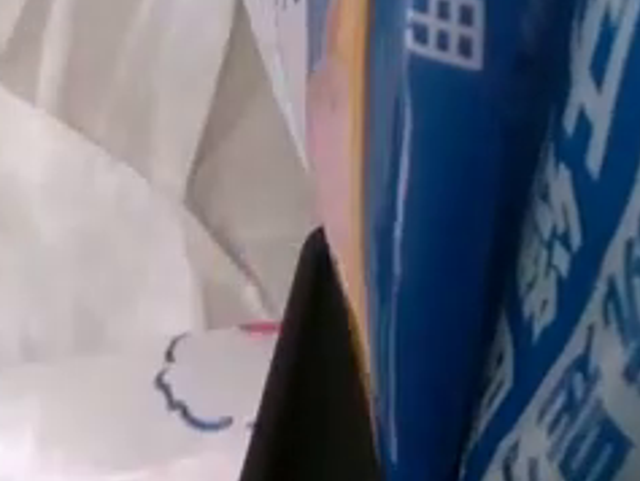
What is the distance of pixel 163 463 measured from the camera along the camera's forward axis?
182mm

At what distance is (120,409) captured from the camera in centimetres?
19.3

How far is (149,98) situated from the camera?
249 millimetres

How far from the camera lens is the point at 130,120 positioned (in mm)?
250

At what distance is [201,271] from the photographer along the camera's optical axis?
243 millimetres

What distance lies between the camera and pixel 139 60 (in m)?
0.248

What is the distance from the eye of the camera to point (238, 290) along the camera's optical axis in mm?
244

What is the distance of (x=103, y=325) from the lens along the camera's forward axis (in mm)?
228

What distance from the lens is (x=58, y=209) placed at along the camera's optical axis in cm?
23.6

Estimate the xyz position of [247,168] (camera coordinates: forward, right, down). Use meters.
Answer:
(0.253, -0.020, -0.020)

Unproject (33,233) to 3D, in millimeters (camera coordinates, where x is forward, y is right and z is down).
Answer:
(232, -75, -2)

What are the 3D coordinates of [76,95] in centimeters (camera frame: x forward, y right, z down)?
(24.9, -6.8, -4.0)
